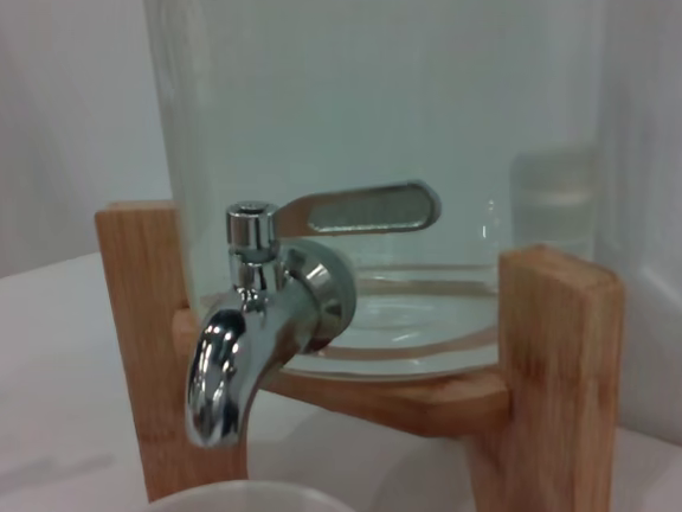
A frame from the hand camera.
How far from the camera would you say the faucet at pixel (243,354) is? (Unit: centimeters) about 18.1 cm
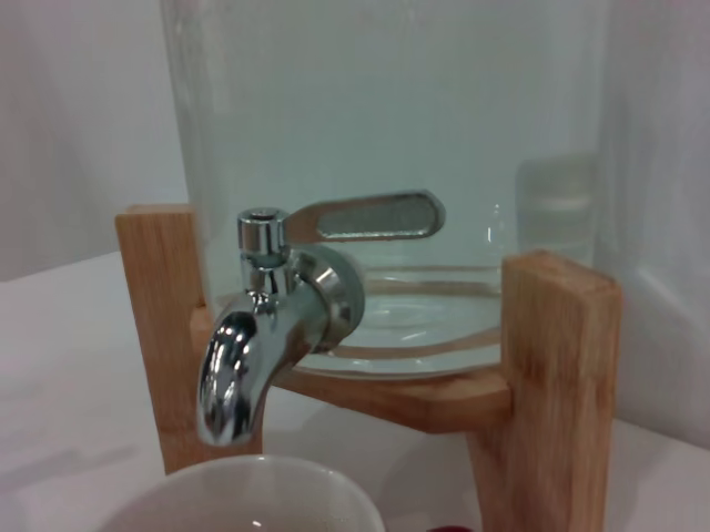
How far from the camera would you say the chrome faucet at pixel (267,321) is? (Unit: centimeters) about 18.0 cm
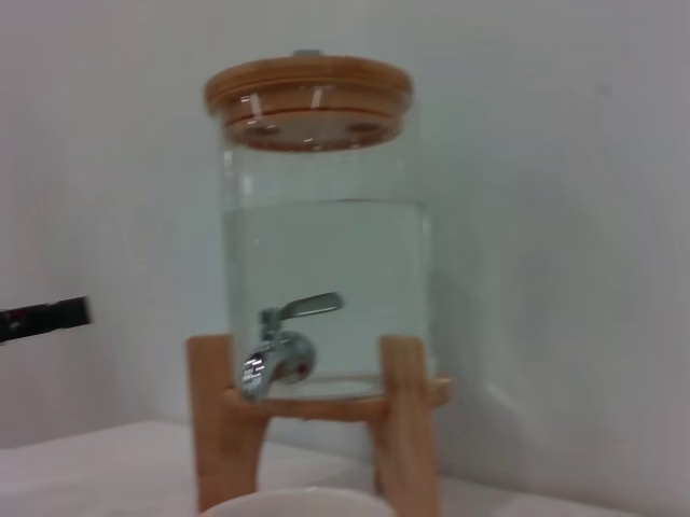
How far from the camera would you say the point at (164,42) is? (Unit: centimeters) about 86.5 cm
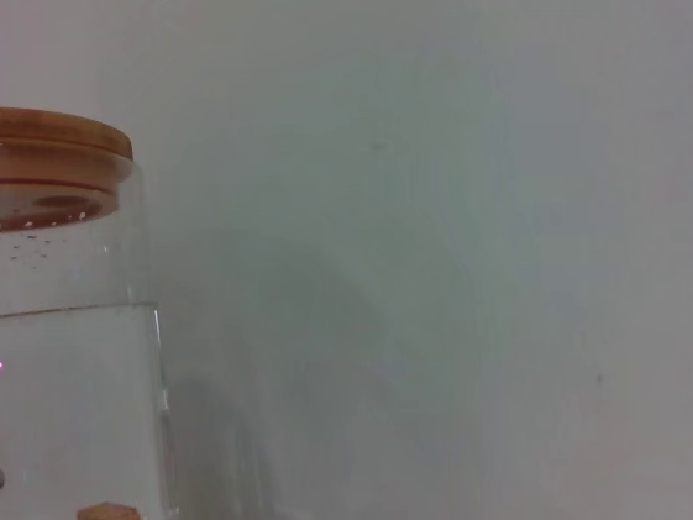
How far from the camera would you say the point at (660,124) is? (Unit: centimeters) about 39.4 cm
